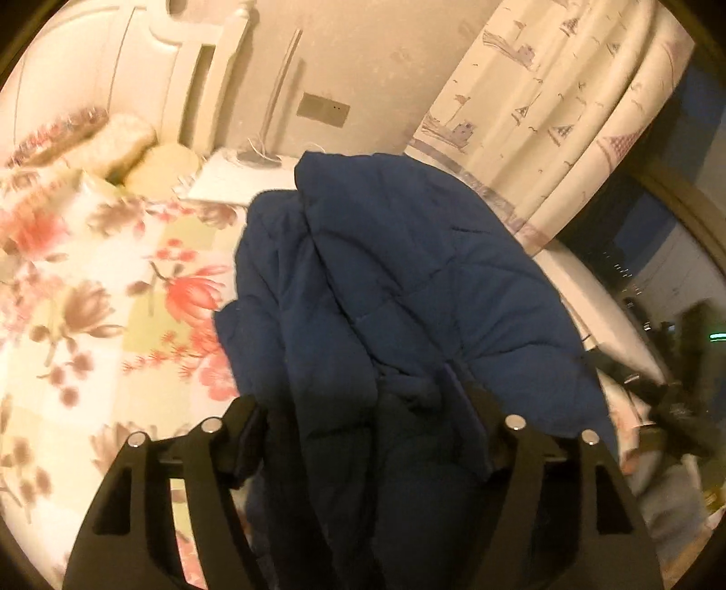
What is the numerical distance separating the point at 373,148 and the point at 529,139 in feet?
2.003

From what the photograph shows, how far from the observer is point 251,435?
0.077 metres

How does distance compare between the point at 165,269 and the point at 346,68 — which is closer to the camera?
the point at 165,269

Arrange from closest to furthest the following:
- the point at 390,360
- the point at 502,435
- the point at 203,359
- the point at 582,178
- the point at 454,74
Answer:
the point at 502,435 → the point at 390,360 → the point at 203,359 → the point at 582,178 → the point at 454,74

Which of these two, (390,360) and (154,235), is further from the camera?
(154,235)

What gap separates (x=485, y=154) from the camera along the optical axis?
633mm

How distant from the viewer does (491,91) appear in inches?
22.49

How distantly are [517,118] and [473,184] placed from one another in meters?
0.234

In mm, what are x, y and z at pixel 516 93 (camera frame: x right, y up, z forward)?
(427, 573, 533)

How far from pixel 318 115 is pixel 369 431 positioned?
39.15 inches

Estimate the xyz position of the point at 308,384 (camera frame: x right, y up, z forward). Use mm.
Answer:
(-21, -33, 106)

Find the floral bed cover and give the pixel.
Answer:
[90, 318]

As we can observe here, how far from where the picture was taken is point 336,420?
0.100m

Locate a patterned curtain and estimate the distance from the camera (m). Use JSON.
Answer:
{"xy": [544, 114], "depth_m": 0.445}

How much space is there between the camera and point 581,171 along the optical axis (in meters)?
0.349

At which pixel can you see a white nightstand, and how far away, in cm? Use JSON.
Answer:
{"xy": [236, 177], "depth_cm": 64.4}

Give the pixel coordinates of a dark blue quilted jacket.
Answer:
(408, 272)

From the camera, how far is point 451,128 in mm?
659

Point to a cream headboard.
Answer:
(90, 68)

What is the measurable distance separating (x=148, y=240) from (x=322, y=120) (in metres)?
0.850

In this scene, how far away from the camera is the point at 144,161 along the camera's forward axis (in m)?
0.537

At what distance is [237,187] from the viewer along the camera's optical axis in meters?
0.607
